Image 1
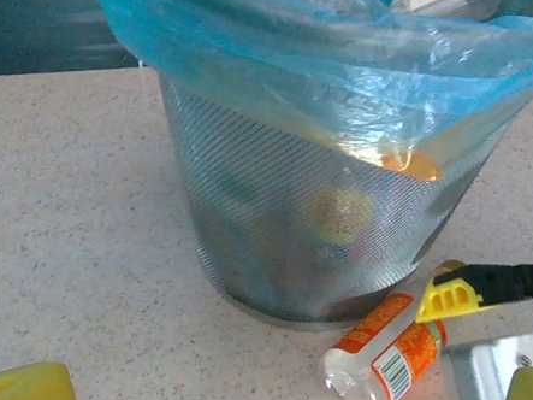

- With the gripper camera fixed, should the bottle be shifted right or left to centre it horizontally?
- Left.
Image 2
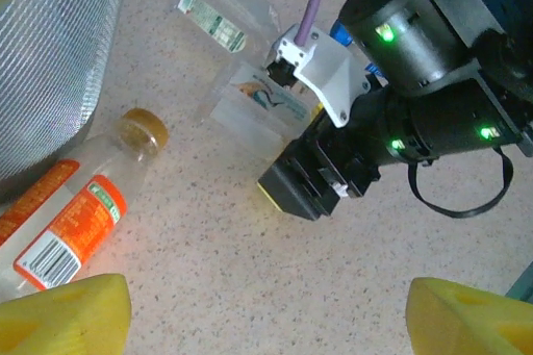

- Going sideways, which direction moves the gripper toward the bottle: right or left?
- Left.
